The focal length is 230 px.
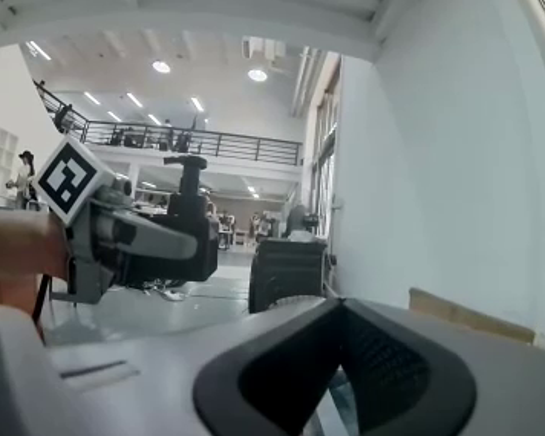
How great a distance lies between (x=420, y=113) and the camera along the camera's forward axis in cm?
92.8

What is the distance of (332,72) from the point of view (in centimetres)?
431.3

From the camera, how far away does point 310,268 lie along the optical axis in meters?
1.678

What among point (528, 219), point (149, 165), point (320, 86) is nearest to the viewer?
point (528, 219)

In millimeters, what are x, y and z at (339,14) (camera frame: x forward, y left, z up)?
(1358, -423, 1593)

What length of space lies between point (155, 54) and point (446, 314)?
26.841ft

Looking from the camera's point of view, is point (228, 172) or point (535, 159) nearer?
point (535, 159)

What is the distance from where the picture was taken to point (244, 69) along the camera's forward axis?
578.7 centimetres

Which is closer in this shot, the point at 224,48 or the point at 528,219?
the point at 528,219

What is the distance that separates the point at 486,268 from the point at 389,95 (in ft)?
4.140

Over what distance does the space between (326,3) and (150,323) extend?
320.9 centimetres

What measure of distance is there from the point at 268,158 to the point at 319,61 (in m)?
2.865

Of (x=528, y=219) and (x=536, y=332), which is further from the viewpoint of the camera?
(x=528, y=219)

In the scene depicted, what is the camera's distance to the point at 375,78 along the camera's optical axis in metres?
1.506

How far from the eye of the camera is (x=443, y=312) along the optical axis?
2.207 ft

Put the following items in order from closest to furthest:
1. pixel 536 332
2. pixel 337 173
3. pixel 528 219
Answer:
pixel 536 332, pixel 528 219, pixel 337 173

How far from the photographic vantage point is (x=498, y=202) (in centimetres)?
48.5

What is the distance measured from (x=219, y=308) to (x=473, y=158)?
9.802 feet

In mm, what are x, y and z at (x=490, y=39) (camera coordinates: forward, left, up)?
(431, -738, 643)

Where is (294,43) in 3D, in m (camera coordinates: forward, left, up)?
(1.553, -0.103, 1.379)

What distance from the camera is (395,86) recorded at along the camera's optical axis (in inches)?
46.69

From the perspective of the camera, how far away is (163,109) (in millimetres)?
6550

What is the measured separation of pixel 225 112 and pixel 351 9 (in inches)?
216.55
